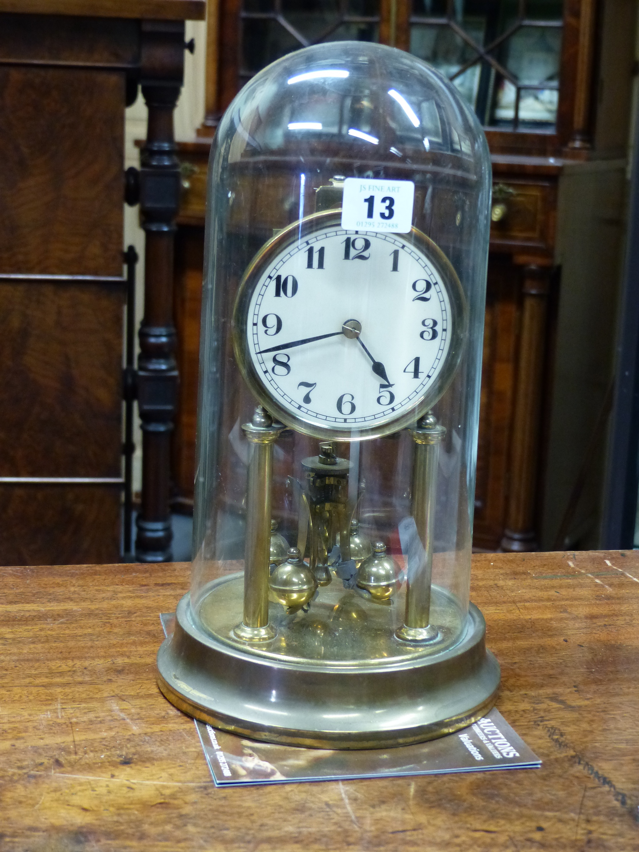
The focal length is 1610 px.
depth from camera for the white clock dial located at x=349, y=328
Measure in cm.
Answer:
79.0 centimeters.
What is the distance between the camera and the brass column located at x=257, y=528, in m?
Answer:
0.790 meters.
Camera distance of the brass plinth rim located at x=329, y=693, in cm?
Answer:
76.2 centimeters.
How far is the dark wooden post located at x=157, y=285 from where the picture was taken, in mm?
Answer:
1542 millimeters.
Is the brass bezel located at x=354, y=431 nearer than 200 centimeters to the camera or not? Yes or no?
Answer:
Yes.
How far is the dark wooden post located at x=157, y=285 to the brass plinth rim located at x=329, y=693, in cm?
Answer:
83.7 centimeters.
